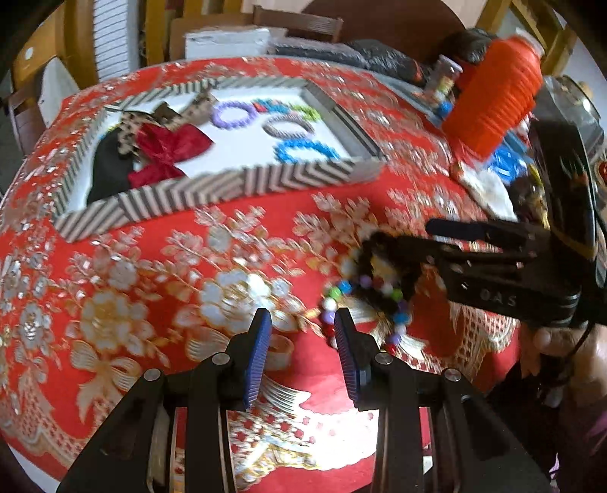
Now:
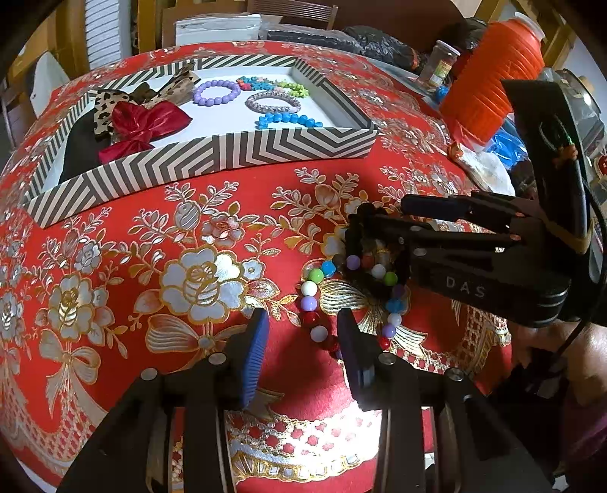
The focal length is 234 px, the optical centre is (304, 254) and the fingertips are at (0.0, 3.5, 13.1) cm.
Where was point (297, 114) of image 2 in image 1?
[312, 141]
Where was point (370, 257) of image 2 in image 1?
[379, 276]
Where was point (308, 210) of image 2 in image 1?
[326, 234]
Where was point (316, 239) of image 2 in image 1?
[333, 261]
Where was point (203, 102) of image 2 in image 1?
[222, 124]
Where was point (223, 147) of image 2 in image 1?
[249, 177]
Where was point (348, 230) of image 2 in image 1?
[360, 252]
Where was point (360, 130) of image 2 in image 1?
[370, 158]
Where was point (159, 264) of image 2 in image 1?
[197, 283]
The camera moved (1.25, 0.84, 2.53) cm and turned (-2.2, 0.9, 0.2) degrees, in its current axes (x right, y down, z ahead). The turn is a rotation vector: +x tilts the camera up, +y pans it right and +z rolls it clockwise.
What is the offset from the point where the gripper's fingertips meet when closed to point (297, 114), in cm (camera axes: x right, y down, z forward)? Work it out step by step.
In image 1: (312, 141)
Lens distortion: too large to triangulate
Depth ≈ 21.6 cm
Right of the camera ≈ -0.7 cm
Down from the camera ≈ -14.9 cm
From the fingertips = (right, down, depth) - fingertips = (-0.7, -14.9, 21.6) - (0.0, 3.5, 13.1) = (-0.7, -18.4, 8.5) cm
If I closed now, would that point be between the fingertips? no
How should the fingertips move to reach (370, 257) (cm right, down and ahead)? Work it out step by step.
In image 1: (379, 276)
Lens distortion: too large to triangulate
Depth ≈ 15.0 cm
Right of the camera ≈ 4.4 cm
Down from the camera ≈ 0.2 cm
From the fingertips = (right, down, depth) - fingertips = (4.4, 0.2, 15.0) - (0.0, 3.5, 13.1) = (4.4, -3.3, 1.9) cm
If I closed now, would that point be between the fingertips? no
